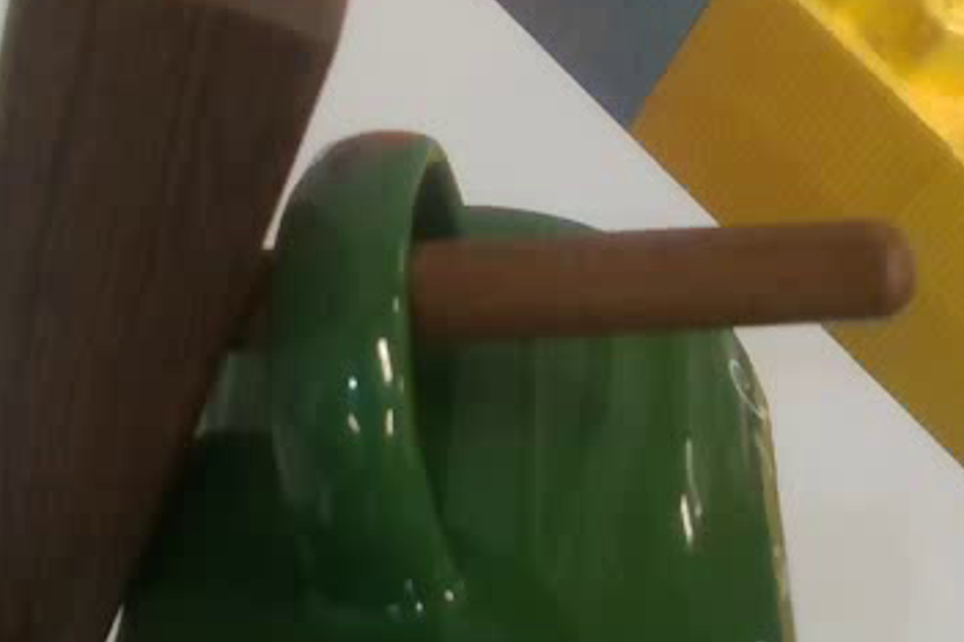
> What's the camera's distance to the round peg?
Depth: 14.5 centimetres.
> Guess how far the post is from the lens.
About 13.9 centimetres.
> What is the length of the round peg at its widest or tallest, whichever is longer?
4.4 centimetres end to end.
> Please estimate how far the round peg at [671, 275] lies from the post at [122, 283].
They're about 4.7 centimetres apart.
